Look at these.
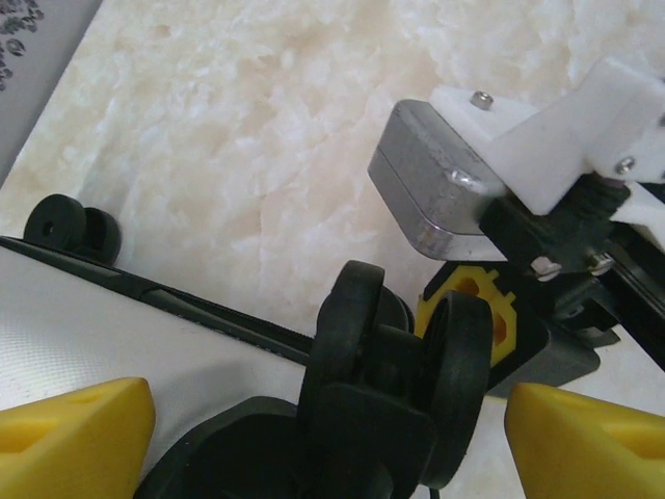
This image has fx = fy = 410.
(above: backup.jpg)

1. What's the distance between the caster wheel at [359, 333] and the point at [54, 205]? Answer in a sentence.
The distance from the caster wheel at [359, 333] to the point at [54, 205] is 30.8 centimeters.
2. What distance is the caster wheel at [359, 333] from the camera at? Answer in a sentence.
The picture puts the caster wheel at [359, 333] at a depth of 10.7 centimeters.
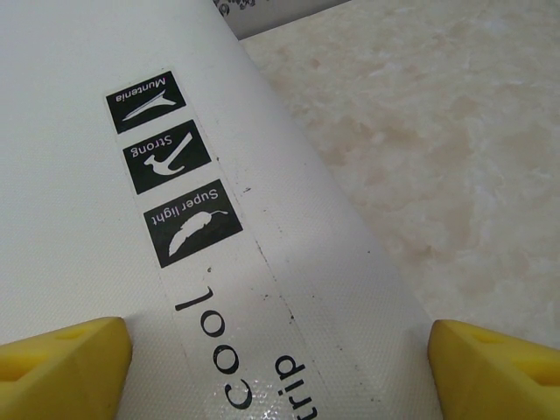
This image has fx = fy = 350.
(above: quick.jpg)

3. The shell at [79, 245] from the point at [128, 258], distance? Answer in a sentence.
The Euclidean distance from the shell at [79, 245] to the point at [128, 258] measures 1.7 centimeters.
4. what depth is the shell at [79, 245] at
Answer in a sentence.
The z-distance from the camera to the shell at [79, 245] is 10.4 centimeters.
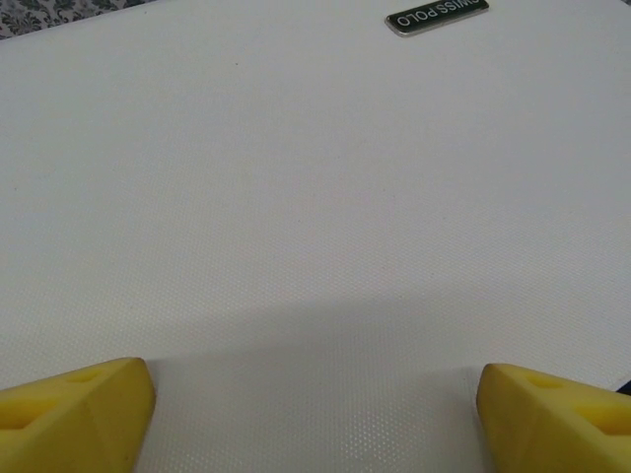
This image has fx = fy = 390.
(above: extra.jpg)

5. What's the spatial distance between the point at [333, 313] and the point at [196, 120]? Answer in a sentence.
distance from the point at [333, 313] to the point at [196, 120] is roughly 8.5 centimeters
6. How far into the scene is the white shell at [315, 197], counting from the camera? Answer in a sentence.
Relative to the camera, the white shell at [315, 197] sits at a depth of 12.8 centimeters.
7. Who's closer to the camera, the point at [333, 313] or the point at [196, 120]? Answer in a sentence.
Comparing the point at [333, 313] and the point at [196, 120], the smaller distance from the camera belongs to the point at [333, 313].
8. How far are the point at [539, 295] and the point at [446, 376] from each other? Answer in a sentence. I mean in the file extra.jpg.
Measured in 3D, the distance from the point at [539, 295] to the point at [446, 376] is 4.1 centimeters.
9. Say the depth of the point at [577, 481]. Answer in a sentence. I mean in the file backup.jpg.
The distance between the lens and the point at [577, 481] is 6.9 centimeters.
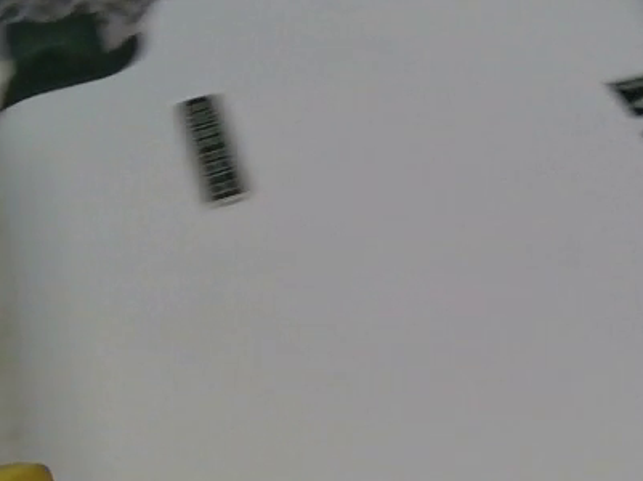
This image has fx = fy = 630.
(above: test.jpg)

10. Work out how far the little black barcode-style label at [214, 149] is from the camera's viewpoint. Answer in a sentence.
The little black barcode-style label at [214, 149] sits 24.2 centimeters from the camera.
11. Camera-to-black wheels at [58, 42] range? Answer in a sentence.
The black wheels at [58, 42] are at a depth of 30.6 centimeters.
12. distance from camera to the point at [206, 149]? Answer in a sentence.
The point at [206, 149] sits 24.2 centimeters from the camera.
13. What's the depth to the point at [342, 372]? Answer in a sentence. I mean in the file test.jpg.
The z-distance from the camera to the point at [342, 372] is 18.8 centimeters.
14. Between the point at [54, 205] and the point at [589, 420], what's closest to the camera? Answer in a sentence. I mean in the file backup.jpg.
When the point at [54, 205] and the point at [589, 420] are compared by distance to the camera, the closer is the point at [589, 420].
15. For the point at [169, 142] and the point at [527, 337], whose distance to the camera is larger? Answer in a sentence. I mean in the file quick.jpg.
Between the point at [169, 142] and the point at [527, 337], the one lying at greater depth is the point at [527, 337].
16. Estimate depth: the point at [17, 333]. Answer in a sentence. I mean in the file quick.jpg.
Along the camera's viewing axis, the point at [17, 333] is 9.5 centimeters out.
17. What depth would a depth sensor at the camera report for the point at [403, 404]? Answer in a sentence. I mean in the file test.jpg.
Measured from the camera, the point at [403, 404] is 18.0 centimeters away.
